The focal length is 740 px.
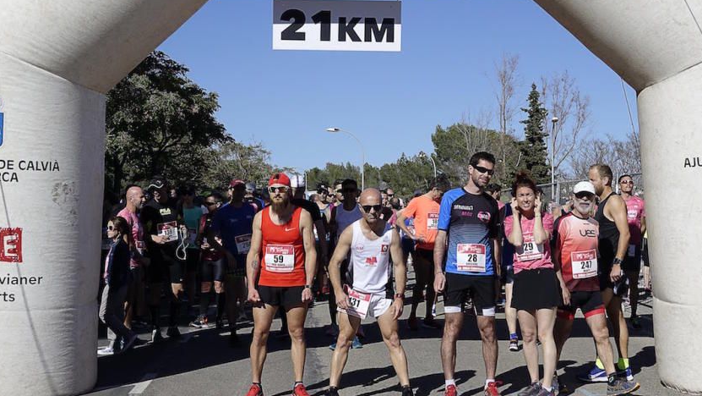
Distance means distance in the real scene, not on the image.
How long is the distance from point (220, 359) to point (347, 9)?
4030 millimetres

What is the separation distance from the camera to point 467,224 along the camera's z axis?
628cm

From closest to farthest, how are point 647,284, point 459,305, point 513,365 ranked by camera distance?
point 459,305 → point 513,365 → point 647,284

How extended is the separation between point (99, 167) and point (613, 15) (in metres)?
4.78

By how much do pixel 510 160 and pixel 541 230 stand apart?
132ft

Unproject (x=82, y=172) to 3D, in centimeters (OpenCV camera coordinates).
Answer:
(-236, -23, 661)

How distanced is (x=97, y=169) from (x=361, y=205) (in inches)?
98.3

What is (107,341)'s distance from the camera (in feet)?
31.4

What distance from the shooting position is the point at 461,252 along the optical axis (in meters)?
6.27

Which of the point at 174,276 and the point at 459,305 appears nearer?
the point at 459,305

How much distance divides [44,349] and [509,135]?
1515 inches

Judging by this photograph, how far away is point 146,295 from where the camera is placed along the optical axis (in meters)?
10.0

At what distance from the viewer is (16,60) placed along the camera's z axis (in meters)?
6.33

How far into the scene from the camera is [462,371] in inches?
297

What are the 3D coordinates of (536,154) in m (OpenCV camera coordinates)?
(13.31, -3.11, 52.90)

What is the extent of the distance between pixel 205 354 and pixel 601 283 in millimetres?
4445

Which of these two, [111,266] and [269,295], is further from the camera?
[111,266]

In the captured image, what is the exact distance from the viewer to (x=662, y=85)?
6.45m

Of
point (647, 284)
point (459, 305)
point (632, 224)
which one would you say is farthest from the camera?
point (647, 284)

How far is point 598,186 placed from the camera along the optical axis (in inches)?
306

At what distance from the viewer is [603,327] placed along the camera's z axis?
254 inches

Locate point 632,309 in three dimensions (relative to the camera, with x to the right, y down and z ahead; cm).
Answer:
(374, 148, 982)

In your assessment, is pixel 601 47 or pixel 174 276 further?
pixel 174 276
